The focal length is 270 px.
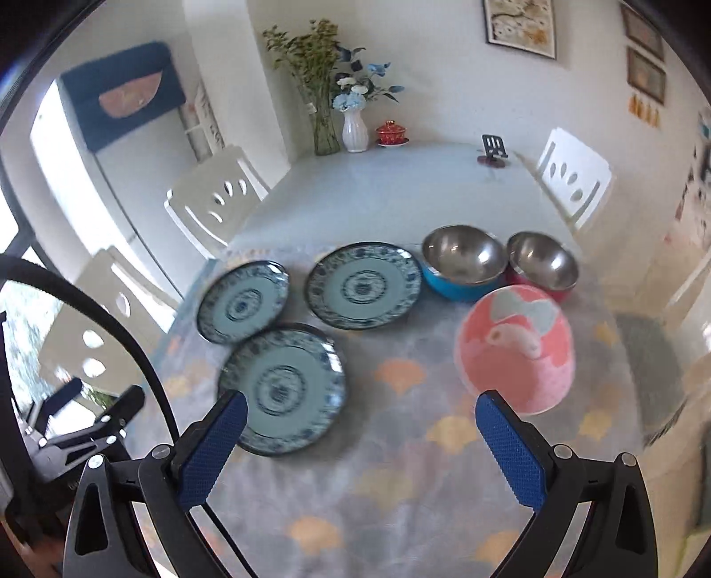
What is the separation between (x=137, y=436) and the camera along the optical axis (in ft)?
0.950

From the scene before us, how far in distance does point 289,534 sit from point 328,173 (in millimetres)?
824

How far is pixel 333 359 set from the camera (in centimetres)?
32.8

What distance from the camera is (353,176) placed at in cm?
68.6

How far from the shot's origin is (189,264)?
3.467 ft

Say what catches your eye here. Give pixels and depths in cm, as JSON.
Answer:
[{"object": "counter", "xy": [400, 466], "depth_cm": 24.7}]

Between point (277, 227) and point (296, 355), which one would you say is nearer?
point (296, 355)

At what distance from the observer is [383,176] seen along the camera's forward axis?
66.3cm

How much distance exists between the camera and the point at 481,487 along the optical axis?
21.7 centimetres

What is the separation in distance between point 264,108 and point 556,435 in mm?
1042

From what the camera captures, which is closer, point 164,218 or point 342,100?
point 342,100

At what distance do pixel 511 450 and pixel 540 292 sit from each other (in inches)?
9.95

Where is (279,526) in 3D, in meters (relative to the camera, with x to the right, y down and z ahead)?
(-0.082, 0.225, 0.217)

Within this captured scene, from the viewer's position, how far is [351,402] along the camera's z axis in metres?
0.300

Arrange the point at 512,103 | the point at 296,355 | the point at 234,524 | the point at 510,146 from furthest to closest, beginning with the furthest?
1. the point at 510,146
2. the point at 512,103
3. the point at 296,355
4. the point at 234,524

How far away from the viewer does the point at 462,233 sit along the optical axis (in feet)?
1.206

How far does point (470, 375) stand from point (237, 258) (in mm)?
467

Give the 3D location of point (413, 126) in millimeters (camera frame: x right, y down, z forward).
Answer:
(199, -661, 787)
